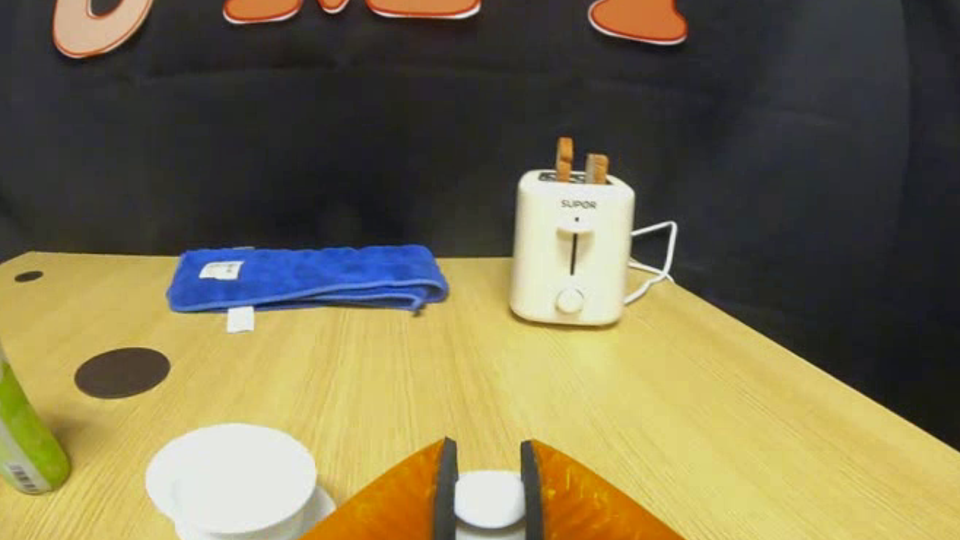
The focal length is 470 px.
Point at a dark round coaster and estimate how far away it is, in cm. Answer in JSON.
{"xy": [118, 372], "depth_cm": 32.1}
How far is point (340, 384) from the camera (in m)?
0.372
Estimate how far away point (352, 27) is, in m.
0.608
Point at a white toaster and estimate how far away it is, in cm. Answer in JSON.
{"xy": [572, 245], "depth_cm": 48.9}
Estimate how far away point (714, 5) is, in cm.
67.7
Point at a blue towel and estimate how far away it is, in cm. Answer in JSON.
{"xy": [391, 278], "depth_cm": 57.7}
